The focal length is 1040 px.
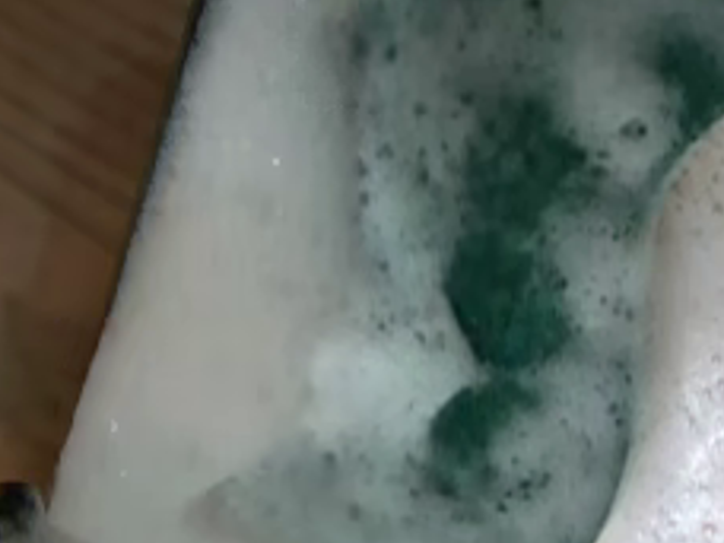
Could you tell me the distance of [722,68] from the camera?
15.4 centimetres

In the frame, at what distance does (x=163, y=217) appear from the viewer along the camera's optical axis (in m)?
0.20

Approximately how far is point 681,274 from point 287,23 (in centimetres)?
7.9

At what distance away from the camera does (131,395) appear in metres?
0.21

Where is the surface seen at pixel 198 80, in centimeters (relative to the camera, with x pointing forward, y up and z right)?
(19.0, 3.5, -2.9)

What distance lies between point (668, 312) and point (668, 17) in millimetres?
50

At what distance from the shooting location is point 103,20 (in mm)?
193

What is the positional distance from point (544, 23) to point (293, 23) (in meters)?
0.04

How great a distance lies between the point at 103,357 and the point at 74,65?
0.06 meters

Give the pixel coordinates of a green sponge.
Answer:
(522, 322)

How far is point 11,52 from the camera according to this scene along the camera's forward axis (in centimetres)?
20.0

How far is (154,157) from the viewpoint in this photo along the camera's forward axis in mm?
200

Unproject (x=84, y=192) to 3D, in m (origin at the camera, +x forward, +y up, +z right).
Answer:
(0.206, 0.016, -0.053)

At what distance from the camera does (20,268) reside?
21.6 centimetres

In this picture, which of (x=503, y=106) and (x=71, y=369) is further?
(x=71, y=369)

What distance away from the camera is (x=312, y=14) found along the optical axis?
6.82 inches
